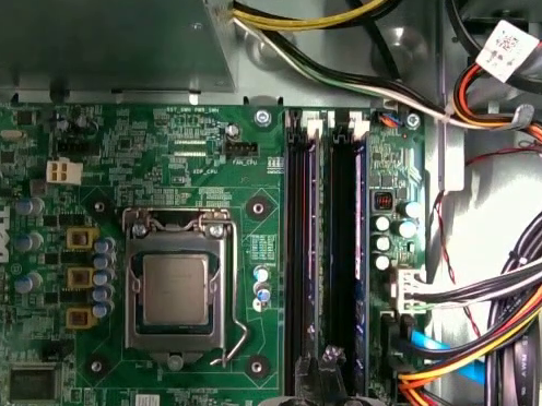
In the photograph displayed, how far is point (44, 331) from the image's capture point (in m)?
0.206

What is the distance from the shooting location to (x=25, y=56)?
17.5 centimetres

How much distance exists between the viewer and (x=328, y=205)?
0.664ft

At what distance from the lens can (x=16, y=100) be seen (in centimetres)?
21.9

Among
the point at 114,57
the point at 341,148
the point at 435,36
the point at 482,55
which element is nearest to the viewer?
the point at 482,55

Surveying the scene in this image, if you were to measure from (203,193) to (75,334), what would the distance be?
89 mm

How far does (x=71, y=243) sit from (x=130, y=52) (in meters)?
0.091

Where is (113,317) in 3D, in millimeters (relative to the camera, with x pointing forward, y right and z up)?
(205, -74, -54)

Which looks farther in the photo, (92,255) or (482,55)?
(92,255)

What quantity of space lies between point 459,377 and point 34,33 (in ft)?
0.778

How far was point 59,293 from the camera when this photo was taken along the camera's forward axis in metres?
0.207

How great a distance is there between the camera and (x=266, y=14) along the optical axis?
19.2cm

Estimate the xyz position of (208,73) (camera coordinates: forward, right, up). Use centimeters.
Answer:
(19.2, -2.7, 5.7)

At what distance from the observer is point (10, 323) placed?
207 mm

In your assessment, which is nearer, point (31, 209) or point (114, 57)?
point (114, 57)

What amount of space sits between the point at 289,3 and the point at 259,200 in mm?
103

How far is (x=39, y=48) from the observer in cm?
16.7

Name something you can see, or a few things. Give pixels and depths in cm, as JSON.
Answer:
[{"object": "socket", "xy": [174, 294], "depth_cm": 20.0}]
